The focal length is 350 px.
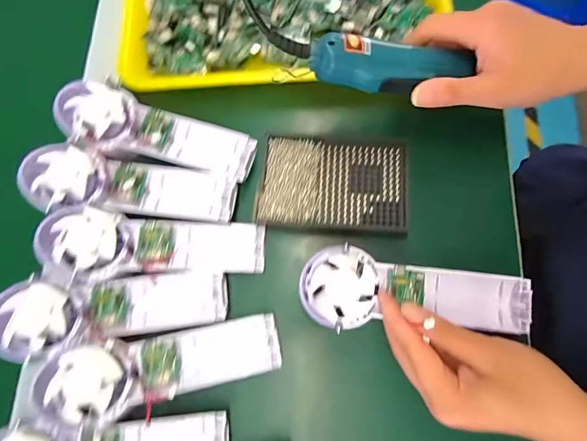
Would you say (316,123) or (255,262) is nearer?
(255,262)

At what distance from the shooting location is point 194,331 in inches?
11.42

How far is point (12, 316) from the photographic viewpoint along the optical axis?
10.80 inches

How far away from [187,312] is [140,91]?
0.218 metres

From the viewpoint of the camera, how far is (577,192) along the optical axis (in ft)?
1.227

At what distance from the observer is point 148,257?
0.983 ft

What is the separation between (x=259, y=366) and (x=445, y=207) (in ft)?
0.780

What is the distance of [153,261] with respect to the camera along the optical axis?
0.978ft

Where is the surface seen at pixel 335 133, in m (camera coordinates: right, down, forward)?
(0.047, -0.094, 0.385)

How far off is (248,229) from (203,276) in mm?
57

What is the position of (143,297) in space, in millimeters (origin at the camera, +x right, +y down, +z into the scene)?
(-124, 64, 293)

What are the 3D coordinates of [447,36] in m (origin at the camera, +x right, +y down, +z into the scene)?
(0.123, -0.147, 0.281)

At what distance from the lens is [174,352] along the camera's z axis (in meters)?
0.284

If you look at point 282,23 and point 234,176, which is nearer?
point 234,176

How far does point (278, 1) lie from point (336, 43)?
0.139m

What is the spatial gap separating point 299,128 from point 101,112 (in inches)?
7.54

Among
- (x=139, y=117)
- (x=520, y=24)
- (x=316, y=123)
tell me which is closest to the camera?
(x=520, y=24)

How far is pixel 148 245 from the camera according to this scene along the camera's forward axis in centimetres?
30.8

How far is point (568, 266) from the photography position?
0.312 meters

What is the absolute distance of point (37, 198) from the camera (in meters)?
0.308

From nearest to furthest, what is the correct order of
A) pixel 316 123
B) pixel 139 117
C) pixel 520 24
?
pixel 520 24 < pixel 139 117 < pixel 316 123

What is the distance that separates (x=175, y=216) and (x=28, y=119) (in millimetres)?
925
